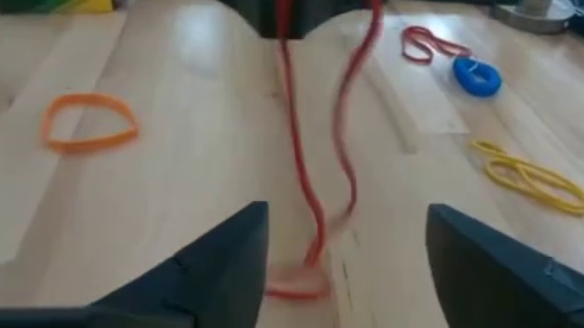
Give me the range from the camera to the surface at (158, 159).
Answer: 0.271 meters from the camera.
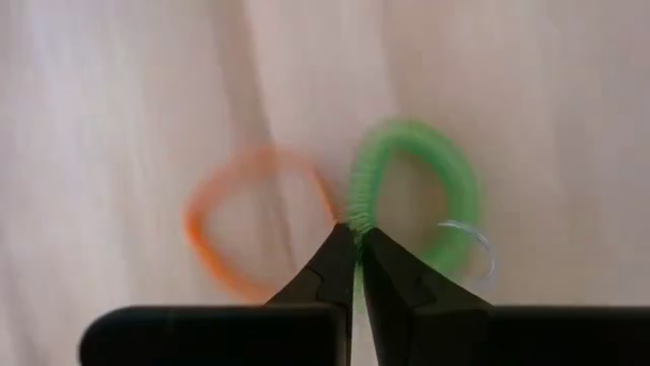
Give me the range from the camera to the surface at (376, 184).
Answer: 0.112 meters from the camera.
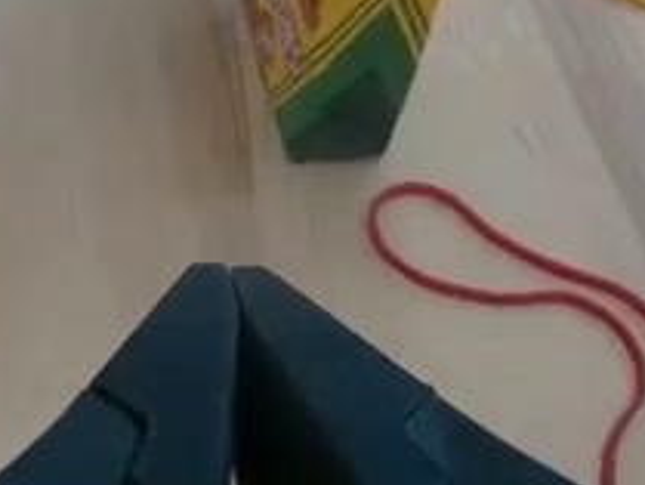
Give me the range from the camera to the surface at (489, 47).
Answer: 0.333 meters from the camera.
